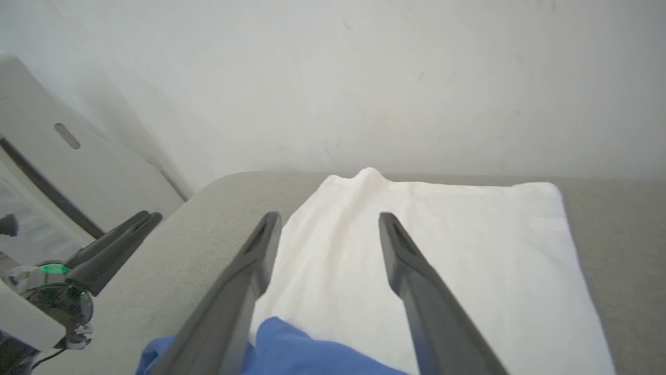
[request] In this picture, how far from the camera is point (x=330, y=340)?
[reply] about 23.0 centimetres
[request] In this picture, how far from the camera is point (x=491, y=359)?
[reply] about 5.5 centimetres
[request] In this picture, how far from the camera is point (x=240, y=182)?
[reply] about 57.8 centimetres
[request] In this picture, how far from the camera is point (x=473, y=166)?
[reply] about 51.6 centimetres
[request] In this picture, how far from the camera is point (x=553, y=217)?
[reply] about 27.5 centimetres
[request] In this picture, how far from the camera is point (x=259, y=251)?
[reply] about 8.5 centimetres
